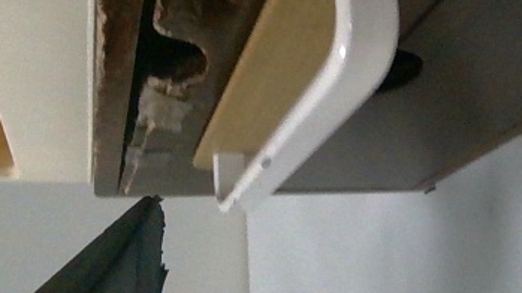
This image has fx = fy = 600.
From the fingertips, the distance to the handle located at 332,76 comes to 4.4 centimetres.
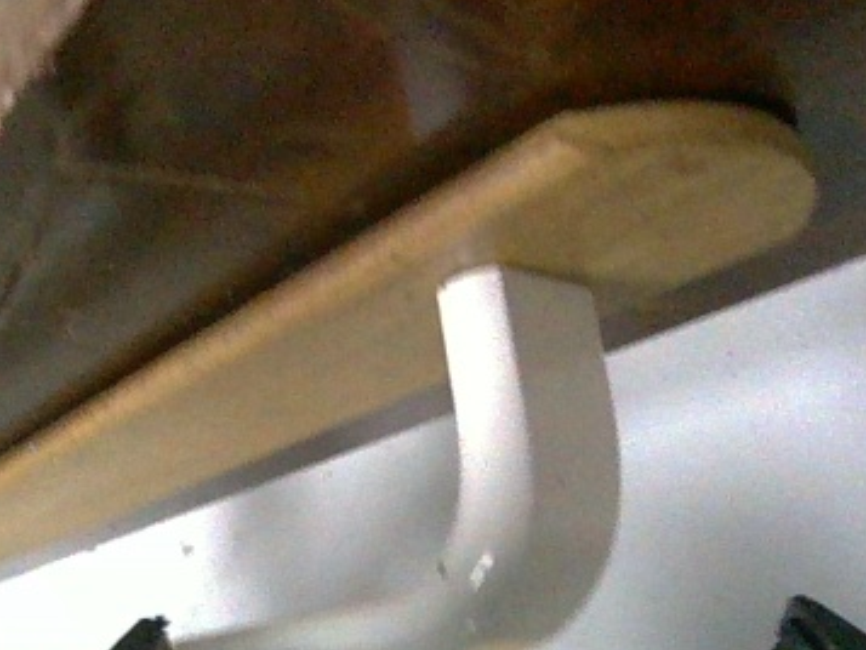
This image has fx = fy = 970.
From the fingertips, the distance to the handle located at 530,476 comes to 3.5 centimetres.
